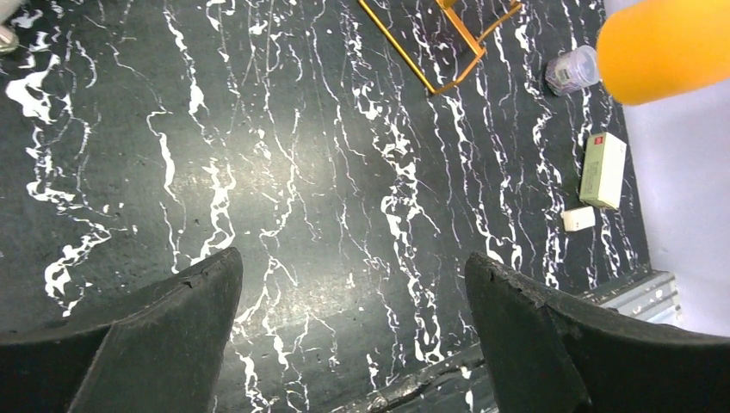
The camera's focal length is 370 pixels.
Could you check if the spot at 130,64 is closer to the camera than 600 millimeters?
Yep
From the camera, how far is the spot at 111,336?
69 millimeters, roughly.
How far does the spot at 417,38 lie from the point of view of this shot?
Its depth is about 475 millimeters.
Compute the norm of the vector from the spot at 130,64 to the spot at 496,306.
Close to 367 millimeters.
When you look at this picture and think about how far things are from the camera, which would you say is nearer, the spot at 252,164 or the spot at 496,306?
The spot at 496,306, by the look of it.
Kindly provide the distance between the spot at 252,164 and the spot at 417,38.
It comes to 272 millimeters.
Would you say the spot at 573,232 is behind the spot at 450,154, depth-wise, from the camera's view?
Yep
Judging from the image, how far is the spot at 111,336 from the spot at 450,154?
It comes to 461 millimeters.
